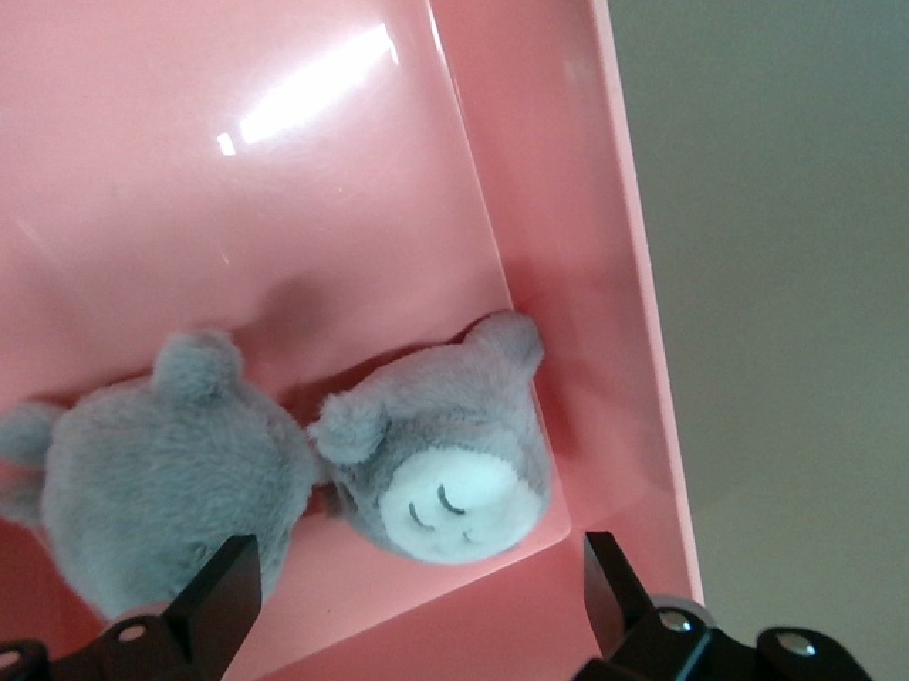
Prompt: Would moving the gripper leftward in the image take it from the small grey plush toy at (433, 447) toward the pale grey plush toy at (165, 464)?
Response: yes

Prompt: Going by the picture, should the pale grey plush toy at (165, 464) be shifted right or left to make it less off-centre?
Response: right

